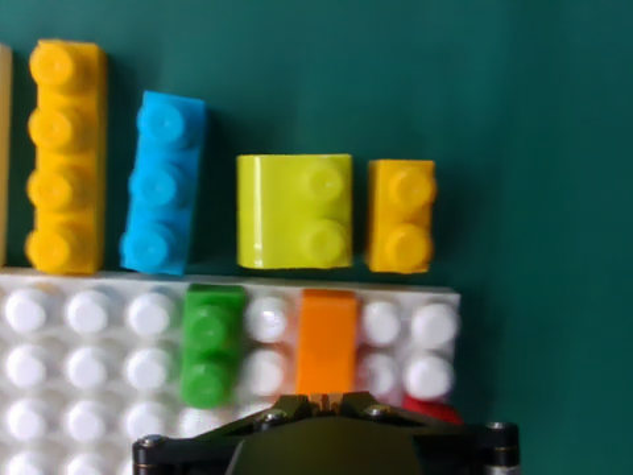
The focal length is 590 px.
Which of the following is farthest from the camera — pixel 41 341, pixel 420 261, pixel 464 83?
pixel 464 83

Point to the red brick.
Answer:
[435,409]

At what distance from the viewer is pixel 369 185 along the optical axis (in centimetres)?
37.0

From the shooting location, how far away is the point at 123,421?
1.146 ft

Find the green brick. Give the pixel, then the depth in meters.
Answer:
(211, 346), 0.316 meters

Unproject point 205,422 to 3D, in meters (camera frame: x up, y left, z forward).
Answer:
(-0.107, 0.064, 0.346)

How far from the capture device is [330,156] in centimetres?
32.4

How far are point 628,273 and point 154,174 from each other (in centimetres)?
30.4

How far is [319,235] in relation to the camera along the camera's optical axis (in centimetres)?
31.5

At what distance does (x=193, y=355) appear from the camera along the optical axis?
32.8cm

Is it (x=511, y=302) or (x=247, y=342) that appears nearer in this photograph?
(x=247, y=342)

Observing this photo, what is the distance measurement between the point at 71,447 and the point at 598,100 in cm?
38.2

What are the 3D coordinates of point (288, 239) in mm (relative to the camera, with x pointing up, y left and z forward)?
(-1, 16, 333)

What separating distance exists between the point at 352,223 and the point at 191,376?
0.437 feet

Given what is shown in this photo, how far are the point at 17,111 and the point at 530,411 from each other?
373 mm

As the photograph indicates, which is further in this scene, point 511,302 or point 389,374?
point 511,302

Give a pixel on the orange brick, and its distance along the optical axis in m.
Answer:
[327, 339], 0.328 m

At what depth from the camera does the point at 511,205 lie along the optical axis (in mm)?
378

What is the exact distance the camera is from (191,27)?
13.95 inches

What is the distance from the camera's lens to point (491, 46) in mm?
365
